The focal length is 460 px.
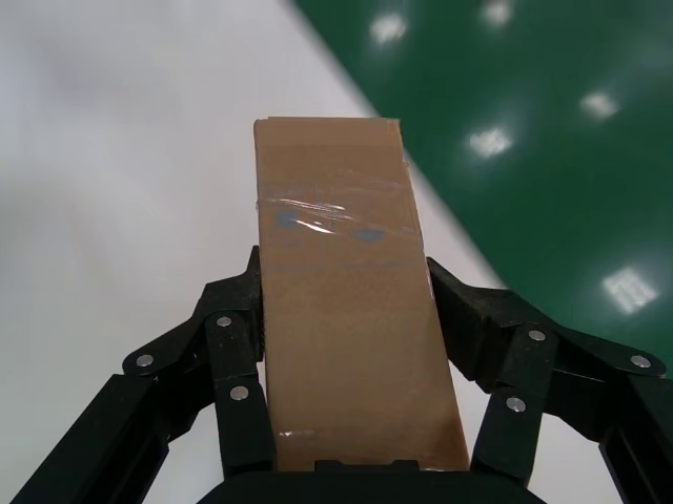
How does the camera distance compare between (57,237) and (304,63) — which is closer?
(57,237)

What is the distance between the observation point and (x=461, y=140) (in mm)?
668

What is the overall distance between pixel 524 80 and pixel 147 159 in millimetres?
527

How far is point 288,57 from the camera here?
667mm

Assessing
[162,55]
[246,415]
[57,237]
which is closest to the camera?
[246,415]

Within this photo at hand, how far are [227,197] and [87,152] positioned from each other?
0.171 meters

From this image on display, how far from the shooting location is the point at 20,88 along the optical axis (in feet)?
1.833

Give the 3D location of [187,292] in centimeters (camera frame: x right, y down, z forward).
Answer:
(-14.8, 4.0, 44.8)

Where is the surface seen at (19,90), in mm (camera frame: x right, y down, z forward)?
(-401, -204, 557)

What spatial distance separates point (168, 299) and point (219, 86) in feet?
1.046

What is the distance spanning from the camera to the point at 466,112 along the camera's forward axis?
2.208 feet

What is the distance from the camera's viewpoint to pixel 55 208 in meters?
0.469

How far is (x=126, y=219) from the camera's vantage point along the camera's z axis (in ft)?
1.560

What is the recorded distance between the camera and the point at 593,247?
621 mm

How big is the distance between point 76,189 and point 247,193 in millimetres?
186

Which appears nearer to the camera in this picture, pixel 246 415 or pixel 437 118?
pixel 246 415

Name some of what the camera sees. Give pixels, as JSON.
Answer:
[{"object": "box", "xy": [349, 306]}]

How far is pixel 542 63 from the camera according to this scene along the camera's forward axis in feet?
2.197
